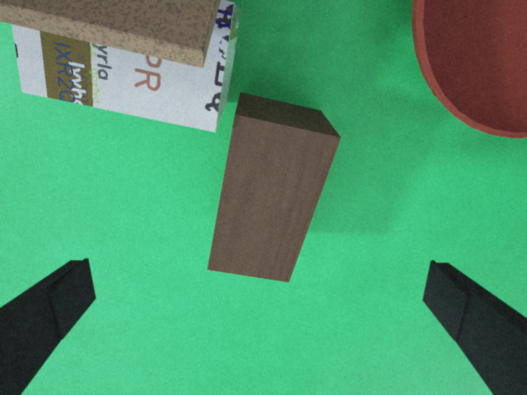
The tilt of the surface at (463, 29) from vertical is 89°.
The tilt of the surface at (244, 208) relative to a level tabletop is 0°.
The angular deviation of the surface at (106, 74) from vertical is 90°.
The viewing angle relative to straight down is 29°.
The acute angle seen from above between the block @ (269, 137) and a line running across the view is 77°.
